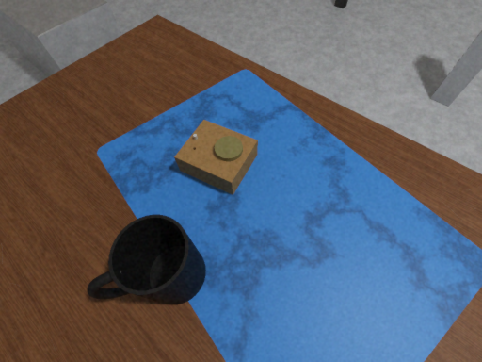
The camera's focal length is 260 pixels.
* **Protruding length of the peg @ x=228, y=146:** 0.7 centimeters
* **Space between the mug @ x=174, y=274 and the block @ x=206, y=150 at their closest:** 8.8 centimeters
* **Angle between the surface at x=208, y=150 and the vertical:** 90 degrees
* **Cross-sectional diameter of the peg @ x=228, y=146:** 3.9 centimeters
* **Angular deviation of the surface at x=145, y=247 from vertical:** 0 degrees
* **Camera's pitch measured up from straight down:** 30 degrees
